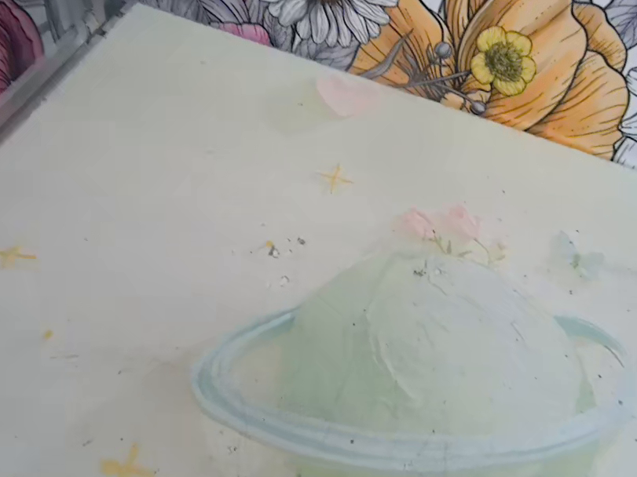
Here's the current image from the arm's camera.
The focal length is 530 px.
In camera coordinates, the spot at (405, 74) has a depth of 48.3 centimeters.
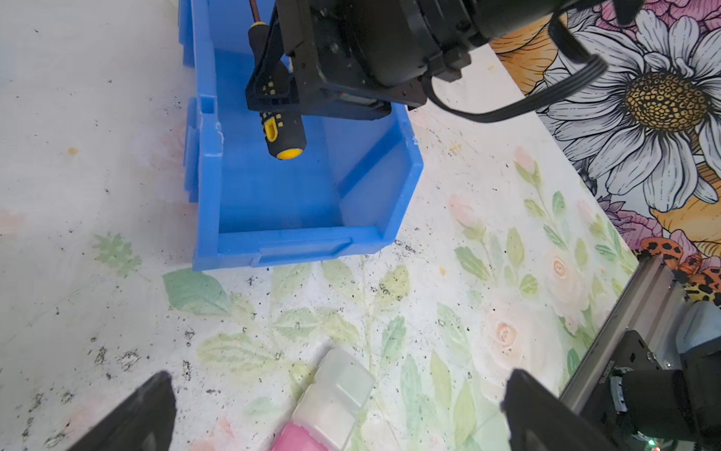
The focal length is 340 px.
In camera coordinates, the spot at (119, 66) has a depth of 27.1 centimeters.
